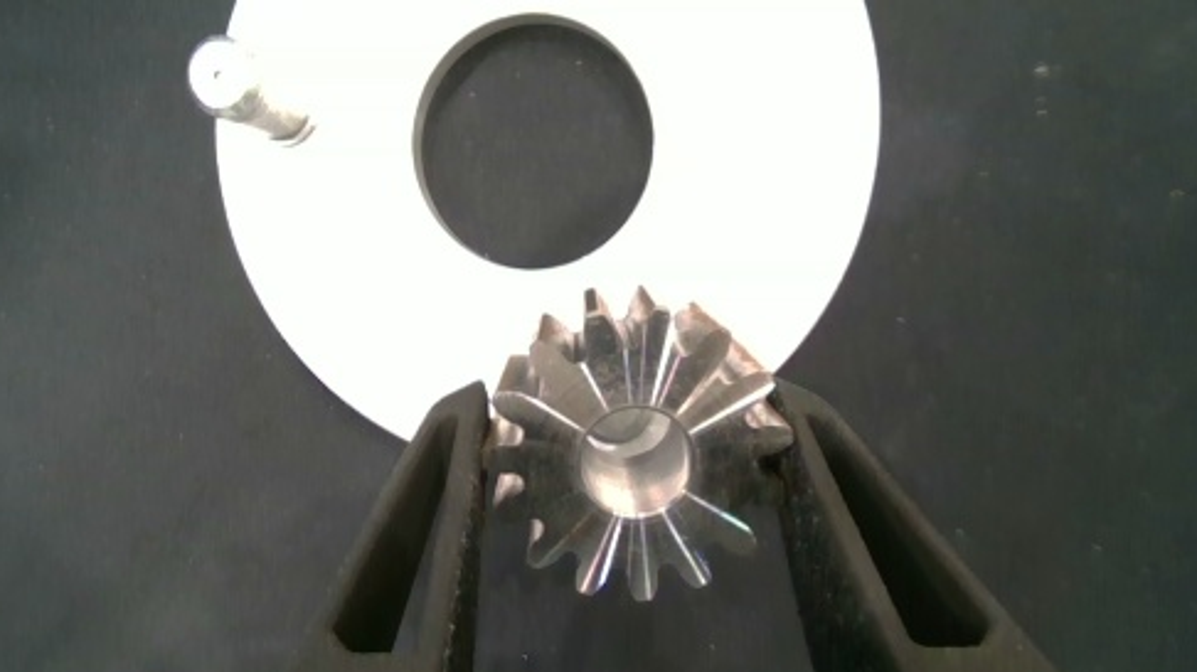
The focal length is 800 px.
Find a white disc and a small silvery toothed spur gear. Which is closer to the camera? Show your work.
White disc: pixel (405, 318), depth: about 17.5 cm
Small silvery toothed spur gear: pixel (634, 432), depth: about 10.7 cm
Depths: 10.7 < 17.5
Closer to the camera: small silvery toothed spur gear
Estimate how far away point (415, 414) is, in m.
0.18
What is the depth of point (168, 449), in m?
0.20
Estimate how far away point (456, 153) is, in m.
0.17
